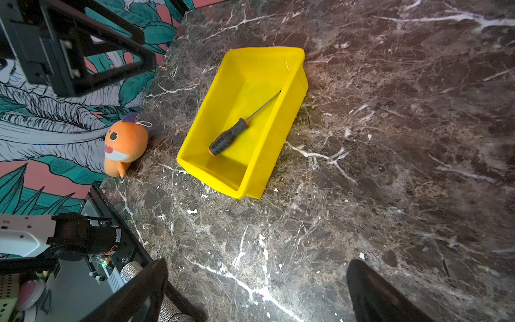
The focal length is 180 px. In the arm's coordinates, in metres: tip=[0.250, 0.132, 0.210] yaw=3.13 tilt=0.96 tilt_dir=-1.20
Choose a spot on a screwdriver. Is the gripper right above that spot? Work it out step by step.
Screwdriver: pixel (224, 141)
Where the gripper would land: (319, 253)
Error right in the picture ≈ -0.153 m
Error up in the picture ≈ 0.194 m
Picture right, in the arm's axes = (cos(yaw), sin(yaw)) = (cos(3.13), sin(3.13)) = (-1.000, 0.012)
Picture up, in the arm's axes = (-sin(yaw), cos(yaw)) = (-0.012, -1.000)
Move = error right × picture right + error up × picture up = -0.153 × (-1.000, 0.012) + 0.194 × (-0.012, -1.000) = (0.151, -0.196) m
Target = tip + move = (0.250, 0.132) + (0.151, -0.196) = (0.401, -0.064) m
Length of the move = √(0.151² + (-0.196)²) = 0.247 m
Lined up (within 0.02 m)? 0.247 ≥ 0.02, so no
